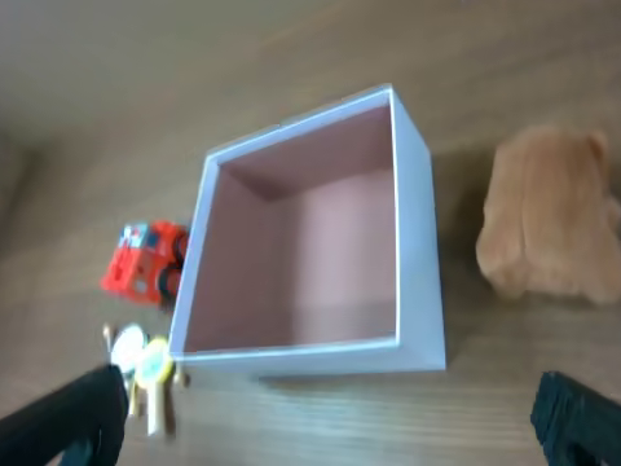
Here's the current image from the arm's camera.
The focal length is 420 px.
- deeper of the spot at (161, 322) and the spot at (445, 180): the spot at (161, 322)
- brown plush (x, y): (549, 214)
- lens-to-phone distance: phone not visible
